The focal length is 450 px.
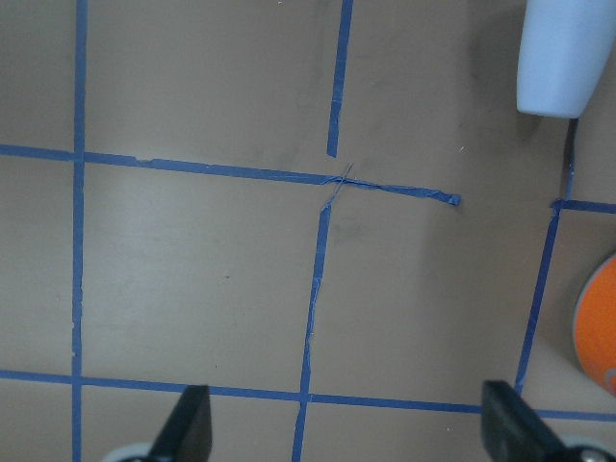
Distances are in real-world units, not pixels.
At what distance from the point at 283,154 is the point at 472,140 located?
0.608 feet

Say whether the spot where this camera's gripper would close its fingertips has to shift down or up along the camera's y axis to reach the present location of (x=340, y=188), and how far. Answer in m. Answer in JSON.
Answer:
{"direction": "up", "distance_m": 0.102}

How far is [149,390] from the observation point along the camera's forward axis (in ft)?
1.56

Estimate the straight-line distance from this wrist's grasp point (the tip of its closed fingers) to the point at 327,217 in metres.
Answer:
0.30

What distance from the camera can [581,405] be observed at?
49.7cm

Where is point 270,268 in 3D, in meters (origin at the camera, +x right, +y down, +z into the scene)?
(-0.039, 0.036, 0.456)

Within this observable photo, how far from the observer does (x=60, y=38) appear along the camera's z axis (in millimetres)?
408

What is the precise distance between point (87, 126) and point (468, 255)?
1.300 feet

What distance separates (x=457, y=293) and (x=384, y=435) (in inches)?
7.09

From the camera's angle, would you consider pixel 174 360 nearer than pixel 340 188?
No

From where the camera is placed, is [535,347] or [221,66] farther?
[535,347]

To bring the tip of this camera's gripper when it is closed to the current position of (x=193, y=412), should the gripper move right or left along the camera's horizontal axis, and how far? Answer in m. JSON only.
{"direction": "left", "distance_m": 0.045}

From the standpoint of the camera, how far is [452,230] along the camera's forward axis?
0.45 metres

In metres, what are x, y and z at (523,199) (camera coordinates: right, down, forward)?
(0.216, -0.033, 0.451)

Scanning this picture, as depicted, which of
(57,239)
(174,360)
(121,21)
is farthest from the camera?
(174,360)

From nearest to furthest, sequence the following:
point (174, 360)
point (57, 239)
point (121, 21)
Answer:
point (121, 21)
point (57, 239)
point (174, 360)

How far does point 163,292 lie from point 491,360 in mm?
356

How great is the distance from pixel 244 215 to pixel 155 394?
0.716 feet

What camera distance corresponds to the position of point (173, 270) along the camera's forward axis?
1.485ft

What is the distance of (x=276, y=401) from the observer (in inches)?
19.05

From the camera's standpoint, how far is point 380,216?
449 mm

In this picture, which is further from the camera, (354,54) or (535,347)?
(535,347)

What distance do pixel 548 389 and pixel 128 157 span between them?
506 mm

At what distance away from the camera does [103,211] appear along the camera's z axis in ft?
1.44

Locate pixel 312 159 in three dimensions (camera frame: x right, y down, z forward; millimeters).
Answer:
(3, -71, 436)

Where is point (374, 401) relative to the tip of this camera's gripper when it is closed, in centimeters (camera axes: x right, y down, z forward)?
(5.9, 12.7, 32.8)

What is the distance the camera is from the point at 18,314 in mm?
456
